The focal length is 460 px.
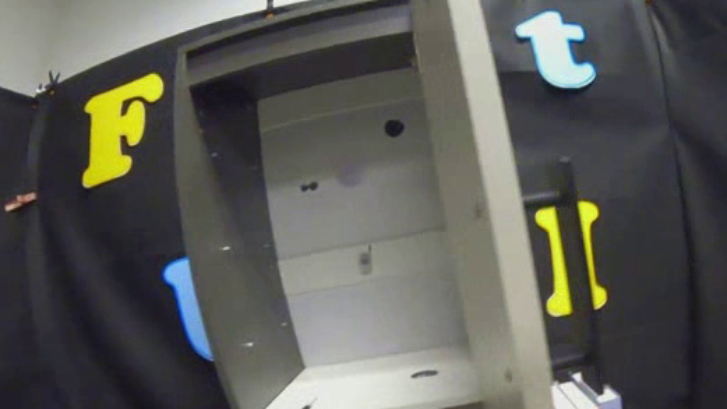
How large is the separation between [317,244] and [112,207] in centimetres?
67.0

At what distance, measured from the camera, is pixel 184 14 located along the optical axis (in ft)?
4.04

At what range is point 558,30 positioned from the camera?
103.2cm

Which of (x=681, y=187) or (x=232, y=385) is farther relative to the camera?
(x=681, y=187)

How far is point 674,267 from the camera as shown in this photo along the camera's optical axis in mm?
899

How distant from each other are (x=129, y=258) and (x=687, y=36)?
1.55 metres

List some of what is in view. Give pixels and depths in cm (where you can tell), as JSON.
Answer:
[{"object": "pale shelf", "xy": [371, 391], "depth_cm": 61.7}, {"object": "black door handle", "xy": [570, 224]}, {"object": "grey cabinet", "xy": [253, 224], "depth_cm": 80.8}]

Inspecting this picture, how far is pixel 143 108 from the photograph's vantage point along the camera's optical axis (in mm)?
1150

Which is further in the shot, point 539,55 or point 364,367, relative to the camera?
point 539,55

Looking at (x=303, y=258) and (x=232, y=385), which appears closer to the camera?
(x=232, y=385)

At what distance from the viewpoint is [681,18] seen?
897mm

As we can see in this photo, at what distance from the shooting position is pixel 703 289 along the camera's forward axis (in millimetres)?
838

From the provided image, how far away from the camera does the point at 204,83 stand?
2.194ft

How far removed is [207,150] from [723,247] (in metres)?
1.09

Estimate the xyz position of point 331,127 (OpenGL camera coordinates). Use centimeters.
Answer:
(-6.8, 17.0, -88.1)

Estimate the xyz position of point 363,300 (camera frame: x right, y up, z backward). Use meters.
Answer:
(-0.004, -0.199, -0.824)

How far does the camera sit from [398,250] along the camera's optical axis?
2.696ft

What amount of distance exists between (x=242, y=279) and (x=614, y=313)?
0.82 m
